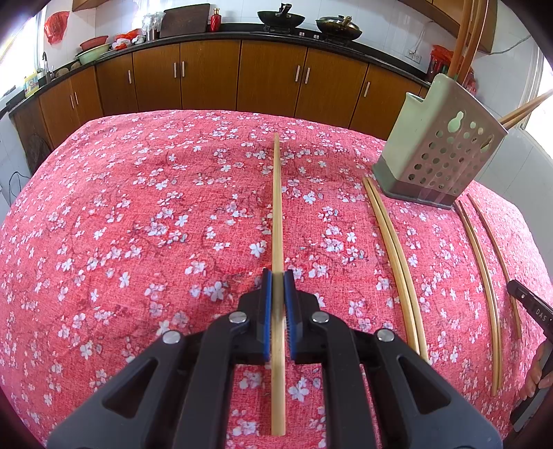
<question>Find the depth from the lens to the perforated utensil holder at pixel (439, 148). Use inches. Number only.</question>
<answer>6.0</answer>
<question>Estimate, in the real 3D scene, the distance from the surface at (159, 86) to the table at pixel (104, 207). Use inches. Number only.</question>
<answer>56.7</answer>
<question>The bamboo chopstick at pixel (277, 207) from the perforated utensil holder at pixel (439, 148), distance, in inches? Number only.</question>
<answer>6.8</answer>
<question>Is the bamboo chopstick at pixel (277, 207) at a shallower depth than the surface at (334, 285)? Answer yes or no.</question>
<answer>no</answer>
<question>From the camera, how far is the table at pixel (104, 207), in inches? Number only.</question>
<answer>5.6</answer>
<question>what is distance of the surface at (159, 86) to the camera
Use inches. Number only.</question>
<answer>41.2</answer>
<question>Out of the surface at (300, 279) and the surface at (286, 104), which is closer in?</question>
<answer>surface at (300, 279)</answer>
